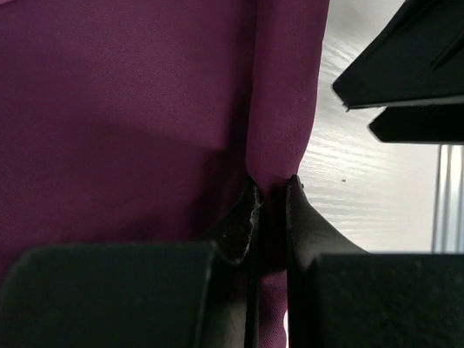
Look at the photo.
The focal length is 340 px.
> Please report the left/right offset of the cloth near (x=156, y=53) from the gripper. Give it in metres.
0.043 metres to the left
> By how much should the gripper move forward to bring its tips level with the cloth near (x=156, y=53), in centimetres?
~2.6 centimetres
